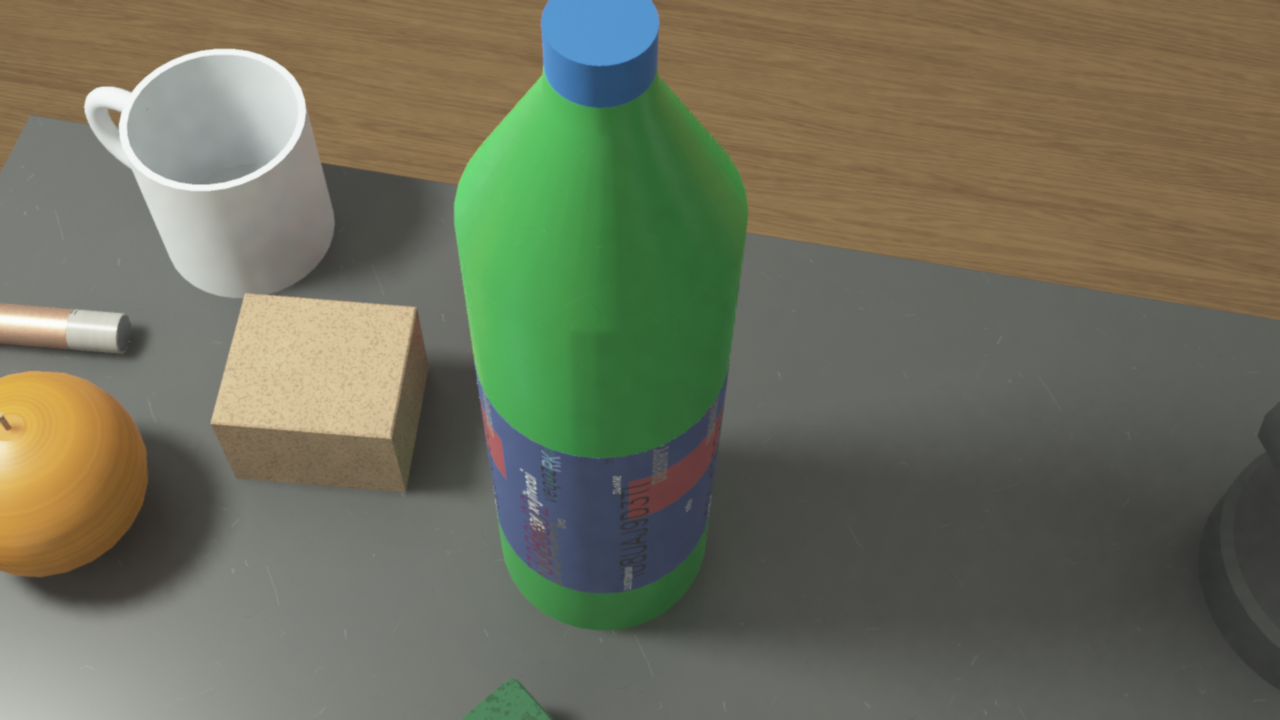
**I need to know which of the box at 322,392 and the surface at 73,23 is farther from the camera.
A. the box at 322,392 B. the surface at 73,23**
B

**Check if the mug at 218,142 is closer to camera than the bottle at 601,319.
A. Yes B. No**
B

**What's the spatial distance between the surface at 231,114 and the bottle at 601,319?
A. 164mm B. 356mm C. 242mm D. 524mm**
B

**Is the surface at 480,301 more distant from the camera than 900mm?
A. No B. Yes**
A

